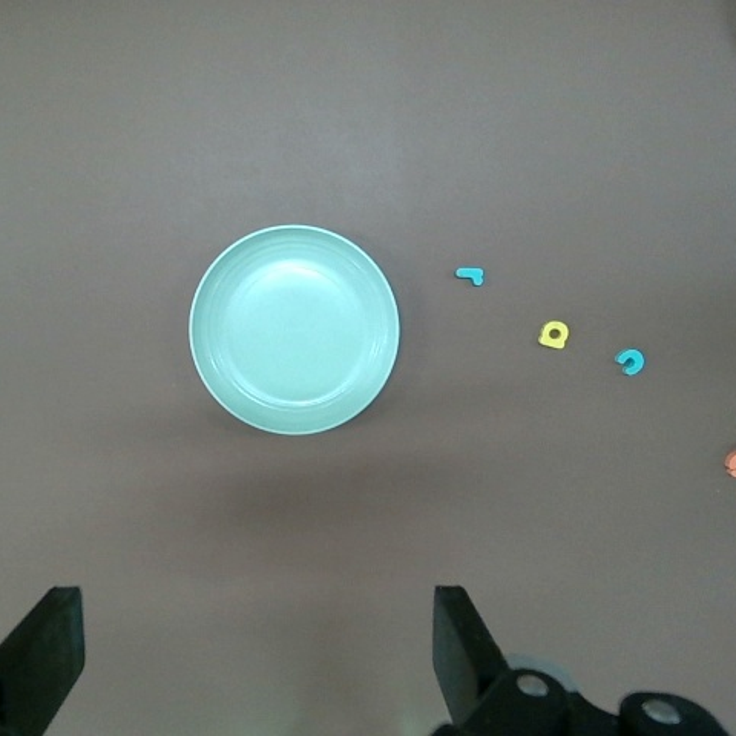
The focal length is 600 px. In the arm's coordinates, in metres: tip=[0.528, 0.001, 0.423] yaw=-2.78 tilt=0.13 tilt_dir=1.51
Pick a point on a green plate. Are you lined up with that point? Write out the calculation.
Green plate: pixel (295, 328)
Going straight down, the gripper lands at: (310, 348)
Error right in the image ~ -0.014 m
Error up in the image ~ 0.019 m
Image right, in the arm's axes = (cos(yaw), sin(yaw)) = (cos(-2.78), sin(-2.78)) = (-0.935, -0.354)
Image up, in the arm's axes = (-sin(yaw), cos(yaw)) = (0.354, -0.935)
Move = error right * image right + error up * image up = -0.014 * (-0.935, -0.354) + 0.019 * (0.354, -0.935) = (0.020, -0.013) m
Target = tip + move = (0.528, 0.001) + (0.020, -0.013) = (0.548, -0.012) m
Distance to move = sqrt(0.020**2 + (-0.013)**2) = 0.024 m
Lined up (within 0.02 m)? 0.024 >= 0.02, so no
